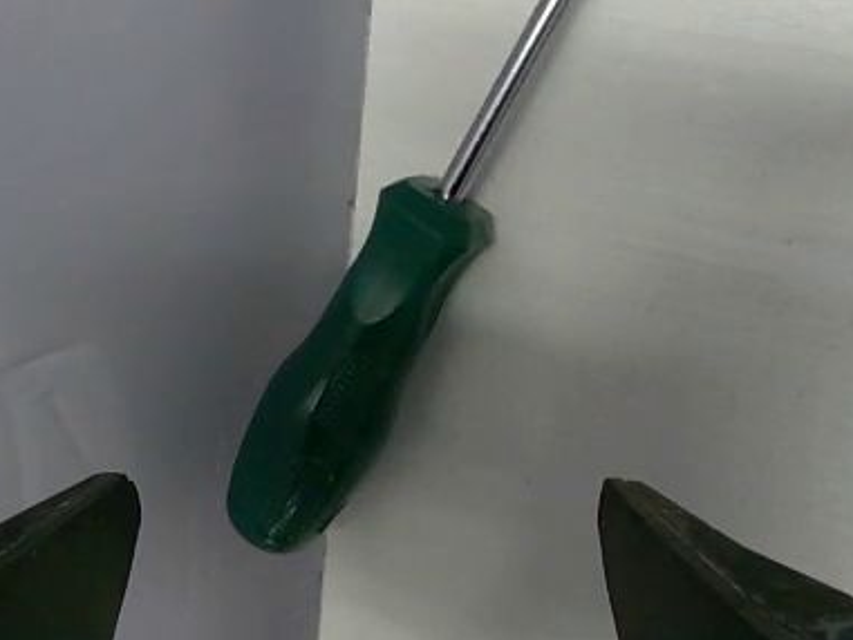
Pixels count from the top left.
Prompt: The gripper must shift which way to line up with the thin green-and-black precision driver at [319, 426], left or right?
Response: For the thin green-and-black precision driver at [319, 426], it's left.

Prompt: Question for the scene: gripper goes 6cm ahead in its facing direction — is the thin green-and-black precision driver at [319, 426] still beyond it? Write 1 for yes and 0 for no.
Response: 0

